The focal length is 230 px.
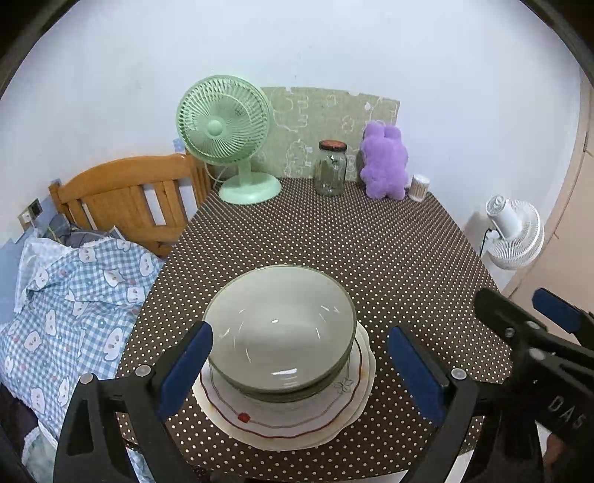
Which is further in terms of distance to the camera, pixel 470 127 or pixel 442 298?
pixel 470 127

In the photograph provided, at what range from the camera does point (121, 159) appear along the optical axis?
1.839 ft

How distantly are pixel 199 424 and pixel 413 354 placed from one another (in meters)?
0.246

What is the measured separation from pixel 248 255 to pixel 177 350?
332mm

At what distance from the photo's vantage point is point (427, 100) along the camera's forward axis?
47.7 centimetres

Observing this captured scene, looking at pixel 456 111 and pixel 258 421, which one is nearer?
pixel 258 421

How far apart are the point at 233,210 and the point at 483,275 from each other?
0.598 m

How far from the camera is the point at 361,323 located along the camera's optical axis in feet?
1.013

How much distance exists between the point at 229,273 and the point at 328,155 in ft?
1.173

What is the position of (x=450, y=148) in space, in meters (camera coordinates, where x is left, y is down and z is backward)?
(-0.499, -0.364, -0.570)

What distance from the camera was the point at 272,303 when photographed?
19.2 centimetres

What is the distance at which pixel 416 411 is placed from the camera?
0.681ft

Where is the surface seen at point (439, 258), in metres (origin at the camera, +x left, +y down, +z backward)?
(-0.296, -0.002, -0.420)

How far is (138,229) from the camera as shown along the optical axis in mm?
760

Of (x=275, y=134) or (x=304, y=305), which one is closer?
(x=304, y=305)

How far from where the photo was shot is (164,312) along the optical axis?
0.304 m

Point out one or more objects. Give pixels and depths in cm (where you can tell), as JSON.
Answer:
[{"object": "purple plush toy", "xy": [384, 164], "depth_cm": 53.6}, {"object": "wooden headboard", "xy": [123, 193], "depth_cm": 64.3}, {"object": "blue checked quilt", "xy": [74, 282]}, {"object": "glass jar", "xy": [330, 167]}, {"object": "small white canister", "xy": [420, 188], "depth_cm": 57.2}, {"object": "green desk fan", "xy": [227, 141], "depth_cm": 40.6}]

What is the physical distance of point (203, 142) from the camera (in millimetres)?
407
